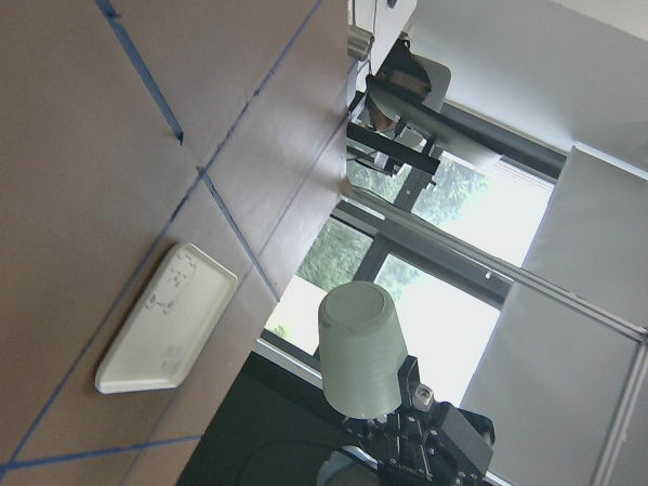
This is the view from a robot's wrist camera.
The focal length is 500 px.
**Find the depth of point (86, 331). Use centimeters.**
Roughly 57.3 centimeters.

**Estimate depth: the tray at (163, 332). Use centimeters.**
Estimated at 77.2 centimeters.

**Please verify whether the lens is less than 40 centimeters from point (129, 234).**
no

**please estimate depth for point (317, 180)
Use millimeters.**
1187 millimeters from the camera.

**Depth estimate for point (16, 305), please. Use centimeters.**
About 44.8 centimeters.

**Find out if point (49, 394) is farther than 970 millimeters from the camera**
no

